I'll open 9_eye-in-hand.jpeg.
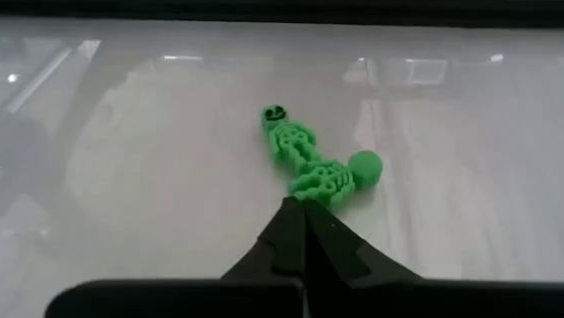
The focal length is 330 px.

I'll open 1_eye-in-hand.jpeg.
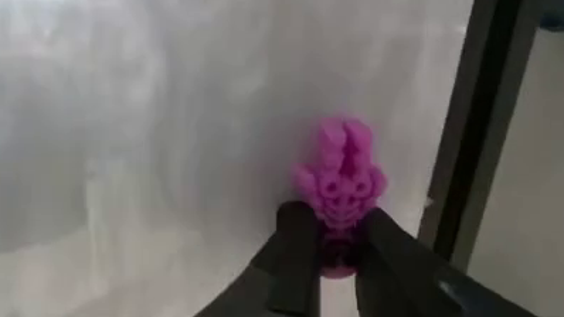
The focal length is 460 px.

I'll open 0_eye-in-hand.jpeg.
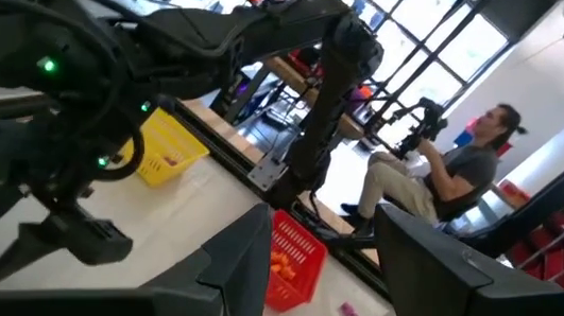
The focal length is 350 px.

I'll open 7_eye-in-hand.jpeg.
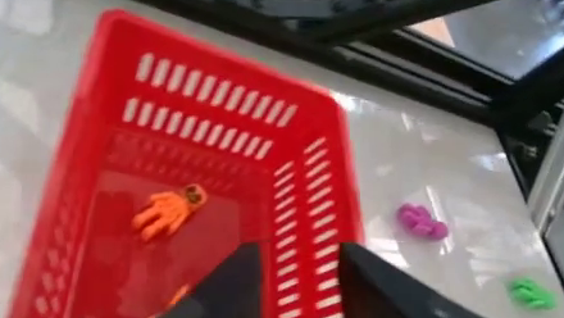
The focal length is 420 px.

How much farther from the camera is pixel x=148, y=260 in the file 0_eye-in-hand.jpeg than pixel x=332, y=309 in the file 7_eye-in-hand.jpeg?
279 millimeters
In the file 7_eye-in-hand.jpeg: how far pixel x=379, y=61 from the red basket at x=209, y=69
~202 millimeters
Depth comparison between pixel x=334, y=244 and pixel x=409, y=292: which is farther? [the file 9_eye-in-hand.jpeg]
pixel x=334, y=244
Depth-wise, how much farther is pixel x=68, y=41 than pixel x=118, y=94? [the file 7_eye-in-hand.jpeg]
~33 millimeters
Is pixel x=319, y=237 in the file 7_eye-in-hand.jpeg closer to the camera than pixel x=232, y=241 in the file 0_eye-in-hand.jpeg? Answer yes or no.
no
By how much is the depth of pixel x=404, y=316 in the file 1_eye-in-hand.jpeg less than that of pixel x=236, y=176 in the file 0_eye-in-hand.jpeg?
645 millimeters
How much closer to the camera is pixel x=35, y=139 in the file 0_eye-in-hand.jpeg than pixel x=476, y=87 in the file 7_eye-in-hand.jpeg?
142 millimeters
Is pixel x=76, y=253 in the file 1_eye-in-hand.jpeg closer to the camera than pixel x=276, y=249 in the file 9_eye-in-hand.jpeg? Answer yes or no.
no
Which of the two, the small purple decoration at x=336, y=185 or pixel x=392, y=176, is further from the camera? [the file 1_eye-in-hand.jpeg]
pixel x=392, y=176
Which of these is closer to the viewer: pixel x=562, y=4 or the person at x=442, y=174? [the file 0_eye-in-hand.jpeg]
the person at x=442, y=174
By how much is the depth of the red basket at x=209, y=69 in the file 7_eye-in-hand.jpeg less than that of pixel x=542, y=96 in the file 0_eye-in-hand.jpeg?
3356 millimeters
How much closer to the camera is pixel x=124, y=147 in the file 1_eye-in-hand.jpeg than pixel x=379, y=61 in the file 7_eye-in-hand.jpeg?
244 millimeters
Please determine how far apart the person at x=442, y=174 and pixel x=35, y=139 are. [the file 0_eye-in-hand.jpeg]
~2232 millimeters
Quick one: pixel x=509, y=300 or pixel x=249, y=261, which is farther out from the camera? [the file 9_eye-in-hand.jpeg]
pixel x=249, y=261
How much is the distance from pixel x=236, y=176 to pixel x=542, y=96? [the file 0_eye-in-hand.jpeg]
~4067 millimeters
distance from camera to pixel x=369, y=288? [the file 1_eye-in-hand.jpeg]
~84 millimeters
